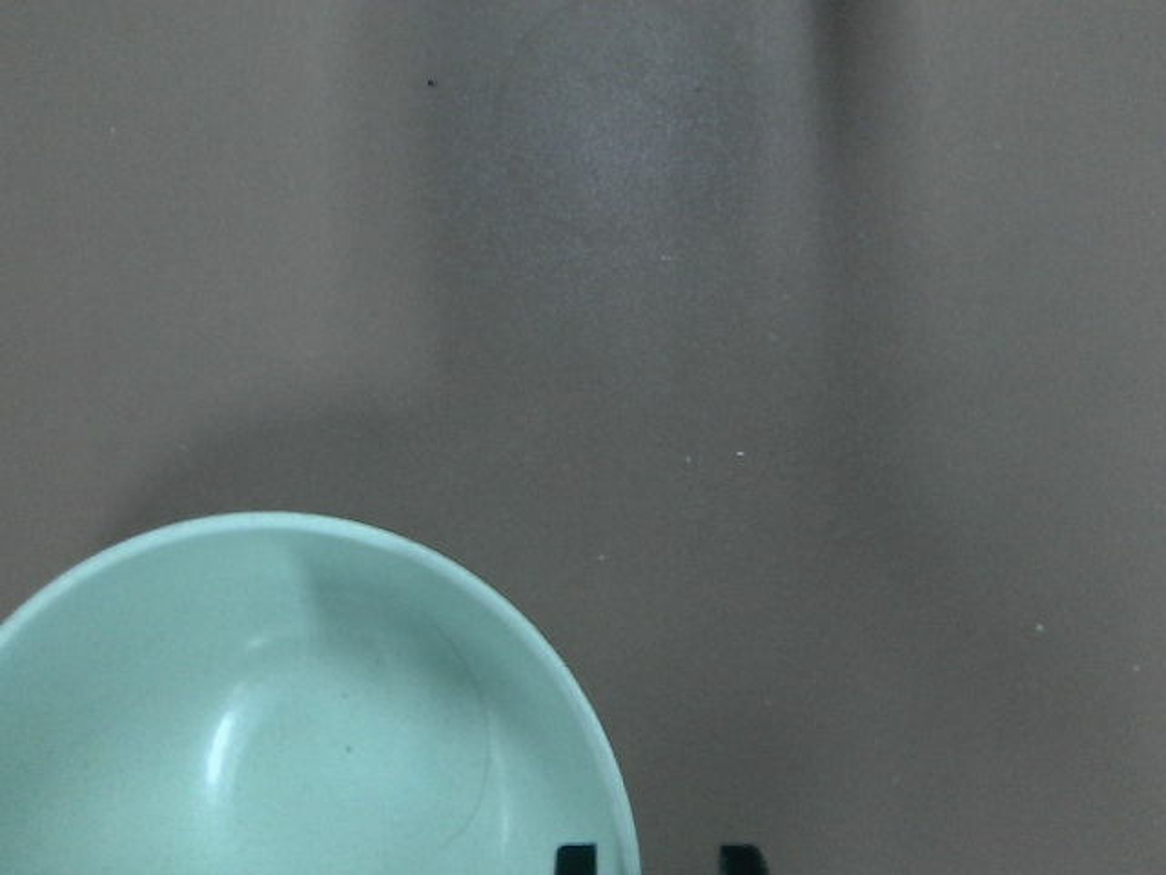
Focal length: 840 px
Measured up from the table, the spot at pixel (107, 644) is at 0.04 m.
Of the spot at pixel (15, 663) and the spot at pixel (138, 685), the spot at pixel (138, 685) is lower.
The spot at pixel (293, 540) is 0.05 m above the table.
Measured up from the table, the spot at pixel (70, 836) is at 0.03 m.
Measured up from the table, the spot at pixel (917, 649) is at 0.00 m.
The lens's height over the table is 0.21 m.
